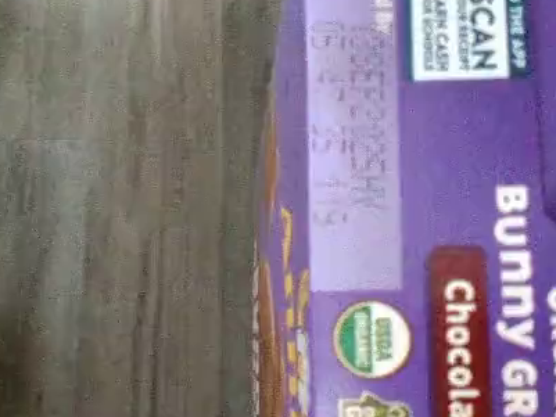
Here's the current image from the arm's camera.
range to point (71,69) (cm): 67
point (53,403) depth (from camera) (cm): 57
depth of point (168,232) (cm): 62
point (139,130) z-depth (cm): 65
